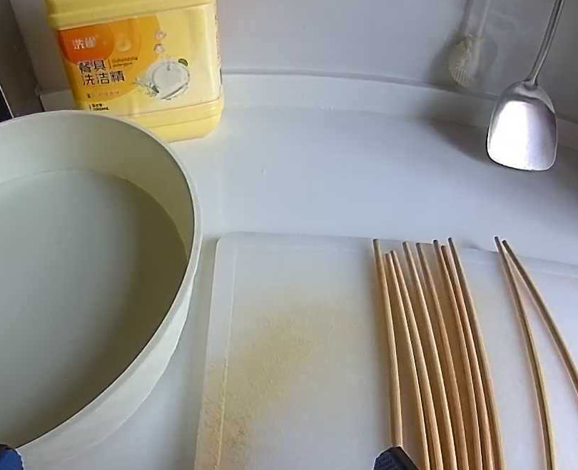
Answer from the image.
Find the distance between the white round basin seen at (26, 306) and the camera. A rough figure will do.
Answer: Roughly 255 mm
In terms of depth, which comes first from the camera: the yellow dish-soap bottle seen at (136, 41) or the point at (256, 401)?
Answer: The point at (256, 401)
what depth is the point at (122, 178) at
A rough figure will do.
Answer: Roughly 340 mm
